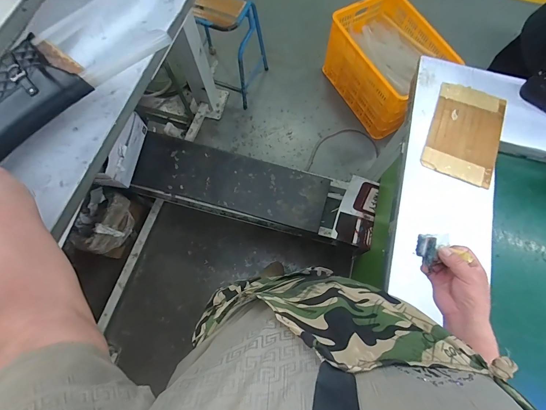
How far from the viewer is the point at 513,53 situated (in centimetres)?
110.8

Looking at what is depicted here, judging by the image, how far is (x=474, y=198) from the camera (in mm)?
771

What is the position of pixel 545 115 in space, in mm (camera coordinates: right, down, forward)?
(835, -274, 840)

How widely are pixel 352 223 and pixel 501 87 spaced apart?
714mm

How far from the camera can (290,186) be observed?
4.196ft

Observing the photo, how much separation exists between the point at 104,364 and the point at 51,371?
1.67 inches

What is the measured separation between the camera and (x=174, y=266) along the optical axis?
5.030 feet

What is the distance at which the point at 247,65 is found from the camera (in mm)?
1818

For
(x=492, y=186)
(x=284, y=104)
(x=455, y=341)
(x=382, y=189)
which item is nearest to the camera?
(x=455, y=341)

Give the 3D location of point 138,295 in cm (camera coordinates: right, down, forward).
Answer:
(-66.0, 44.7, 148.0)

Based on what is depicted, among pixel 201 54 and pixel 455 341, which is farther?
pixel 201 54

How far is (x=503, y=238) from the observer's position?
2.579 feet

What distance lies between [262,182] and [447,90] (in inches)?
30.13

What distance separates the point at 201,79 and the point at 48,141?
1.115 meters

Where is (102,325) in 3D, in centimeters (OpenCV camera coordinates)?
(-76.9, 54.4, 136.6)

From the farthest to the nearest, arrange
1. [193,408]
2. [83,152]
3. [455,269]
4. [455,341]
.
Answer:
[83,152] > [455,269] > [455,341] > [193,408]

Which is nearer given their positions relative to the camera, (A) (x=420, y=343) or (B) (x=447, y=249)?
(A) (x=420, y=343)

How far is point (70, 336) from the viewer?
0.963 feet

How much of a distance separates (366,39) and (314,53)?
16.45 inches

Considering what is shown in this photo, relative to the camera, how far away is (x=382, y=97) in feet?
4.897

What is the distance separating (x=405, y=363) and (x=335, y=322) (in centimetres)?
6.5

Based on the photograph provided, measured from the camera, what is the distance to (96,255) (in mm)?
1397

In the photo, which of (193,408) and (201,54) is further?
(201,54)
